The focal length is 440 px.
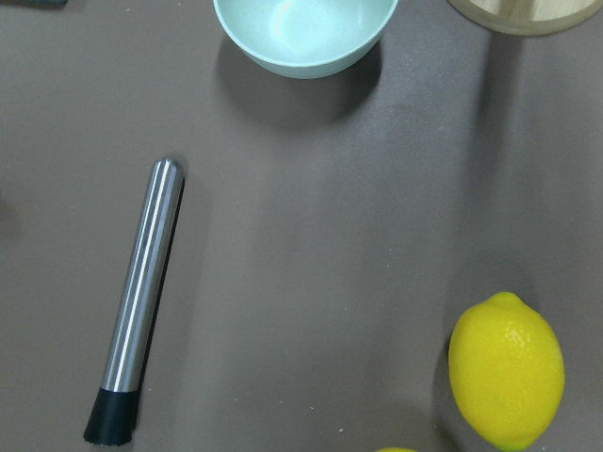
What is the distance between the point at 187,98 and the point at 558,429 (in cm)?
36.7

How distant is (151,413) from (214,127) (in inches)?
8.83

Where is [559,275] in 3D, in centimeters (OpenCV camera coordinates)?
(18.1, 3.6, 30.6)

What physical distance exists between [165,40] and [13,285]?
9.38 inches

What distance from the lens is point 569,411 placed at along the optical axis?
290 millimetres

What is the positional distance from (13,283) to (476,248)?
36.1 centimetres

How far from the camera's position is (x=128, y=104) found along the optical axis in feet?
1.205

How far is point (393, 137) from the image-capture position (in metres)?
0.337

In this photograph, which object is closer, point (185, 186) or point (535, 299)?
point (535, 299)

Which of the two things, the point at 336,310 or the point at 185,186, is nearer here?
the point at 336,310

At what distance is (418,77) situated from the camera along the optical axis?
0.344 meters

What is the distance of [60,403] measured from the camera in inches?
12.92

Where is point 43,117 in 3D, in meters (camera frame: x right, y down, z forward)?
(-0.223, -0.093, 0.374)

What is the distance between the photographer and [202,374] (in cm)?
32.0

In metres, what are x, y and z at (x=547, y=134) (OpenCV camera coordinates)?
(0.183, -0.068, 0.325)

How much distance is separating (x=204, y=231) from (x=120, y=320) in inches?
3.48

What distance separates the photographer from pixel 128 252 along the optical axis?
0.343 m

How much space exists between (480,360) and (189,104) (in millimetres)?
287

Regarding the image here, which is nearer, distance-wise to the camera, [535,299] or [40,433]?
[535,299]

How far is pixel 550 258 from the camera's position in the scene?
0.309m

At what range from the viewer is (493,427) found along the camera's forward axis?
9.68 inches
